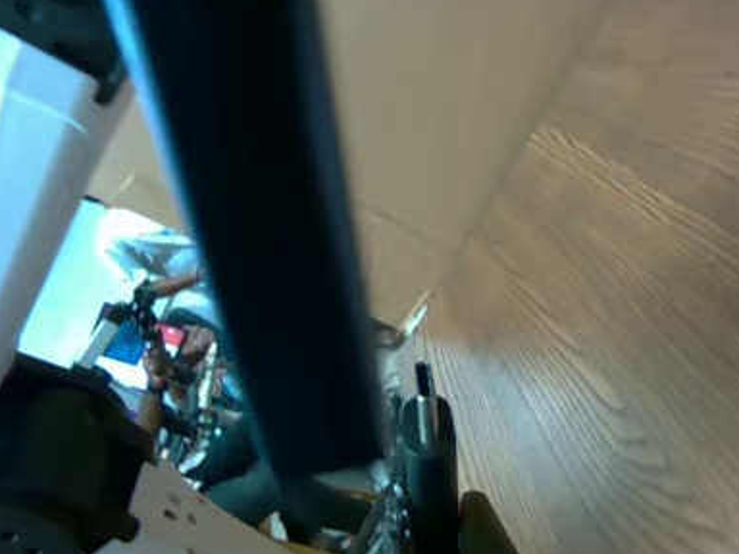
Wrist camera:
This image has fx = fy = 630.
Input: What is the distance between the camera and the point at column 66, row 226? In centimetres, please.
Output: About 25.3 cm
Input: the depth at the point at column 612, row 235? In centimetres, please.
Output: About 59.2 cm
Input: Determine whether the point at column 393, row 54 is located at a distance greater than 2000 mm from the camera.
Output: No
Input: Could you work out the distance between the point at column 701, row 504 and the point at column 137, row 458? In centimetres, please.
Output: About 34.8 cm
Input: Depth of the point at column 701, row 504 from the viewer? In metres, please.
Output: About 0.386 m
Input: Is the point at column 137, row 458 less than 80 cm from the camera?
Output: Yes
